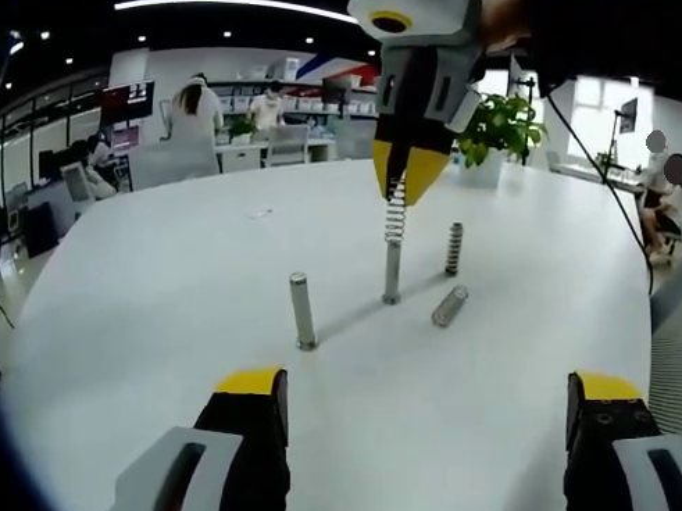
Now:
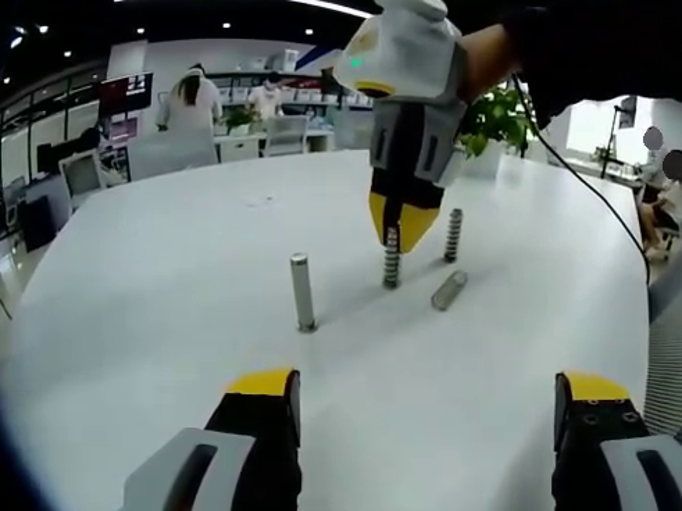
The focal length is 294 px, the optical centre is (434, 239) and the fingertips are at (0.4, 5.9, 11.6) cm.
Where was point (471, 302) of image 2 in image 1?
[473, 316]
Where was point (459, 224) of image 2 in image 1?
[459, 238]
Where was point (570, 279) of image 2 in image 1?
[572, 289]
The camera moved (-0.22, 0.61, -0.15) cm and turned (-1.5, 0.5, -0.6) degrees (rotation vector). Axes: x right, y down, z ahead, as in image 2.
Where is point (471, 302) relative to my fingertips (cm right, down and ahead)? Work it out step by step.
Same point in image 1: (473, 316)
Lens distortion: small
Corrected for the turn = (473, 316) rotated by (1.5, -0.5, 0.6) degrees = (469, 308)
Shift in y = 308 - 302 = 6 px, too small to triangulate
Estimated depth ≈ 25.7 cm
Right of the camera ≈ 3.4 cm
Down from the camera ≈ 5.6 cm
Offset = (right, down, depth) - fingertips = (3.4, 5.6, 25.7) - (0.4, 5.9, 11.6) = (3.0, -0.3, 14.1) cm
Would closing now pinch that exact spot? no
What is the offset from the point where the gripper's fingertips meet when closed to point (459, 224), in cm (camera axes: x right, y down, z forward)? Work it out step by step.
Same point in image 1: (459, 238)
Lens distortion: small
Corrected for the turn = (459, 238) rotated by (1.5, -0.5, 0.6) degrees = (456, 231)
Shift in y = 231 - 224 = 7 px, too small to triangulate
Estimated depth ≈ 31.2 cm
Right of the camera = (x - centre x) * depth / focal length = (459 - 434) * 31.2 / 294 = 2.7 cm
Down from the camera = (y - centre y) * depth / focal length = (224 - 239) * 31.2 / 294 = -1.6 cm
Offset = (right, down, depth) - fingertips = (2.7, -1.6, 31.2) - (0.4, 5.9, 11.6) = (2.3, -7.5, 19.6) cm
Would closing now pinch that exact spot? no
